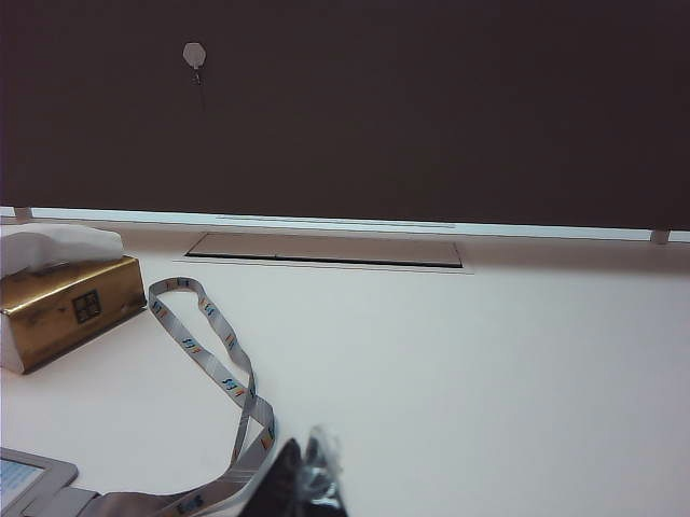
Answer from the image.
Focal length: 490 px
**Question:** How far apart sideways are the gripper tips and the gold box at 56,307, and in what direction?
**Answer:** From here, 0.261 meters to the left.

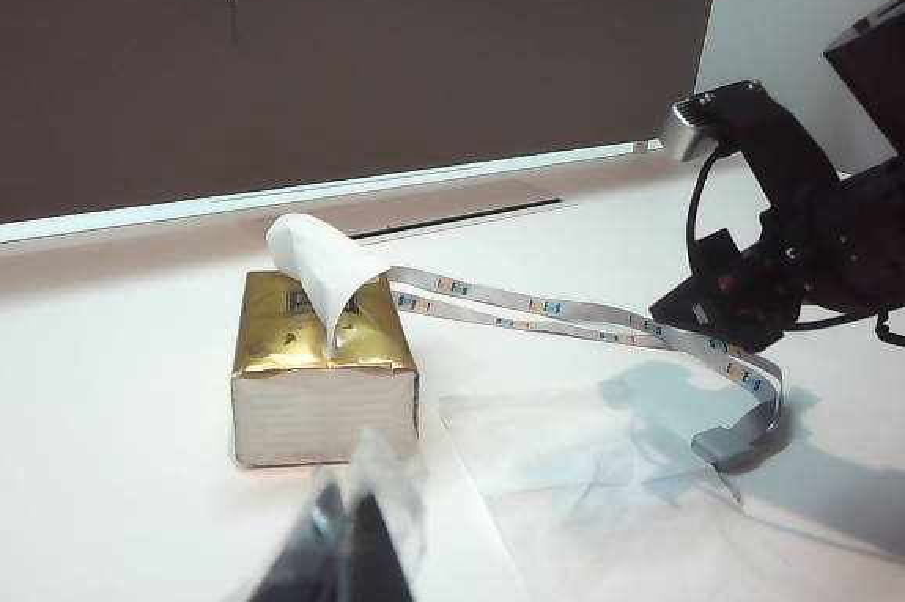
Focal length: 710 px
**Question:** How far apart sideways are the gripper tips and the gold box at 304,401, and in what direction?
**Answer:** From here, 0.051 meters to the left.

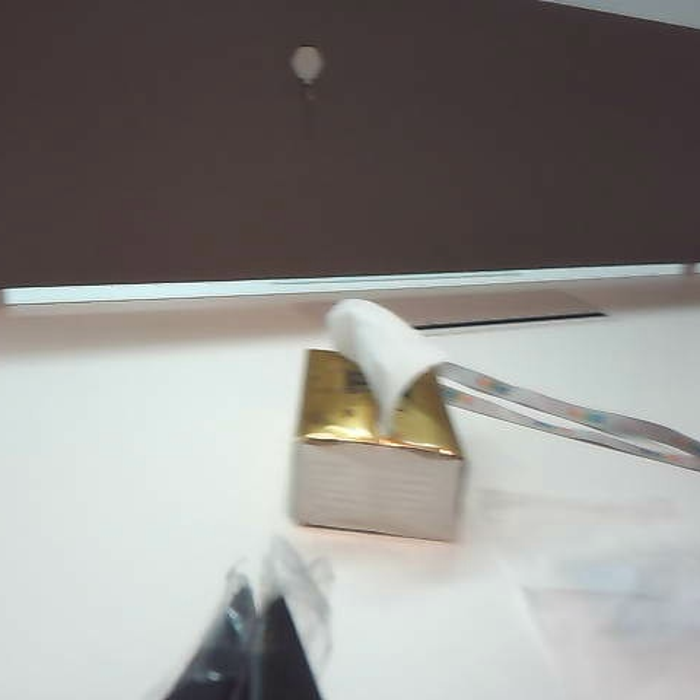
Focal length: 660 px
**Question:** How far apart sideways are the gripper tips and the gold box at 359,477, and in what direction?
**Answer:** From here, 0.028 meters to the right.

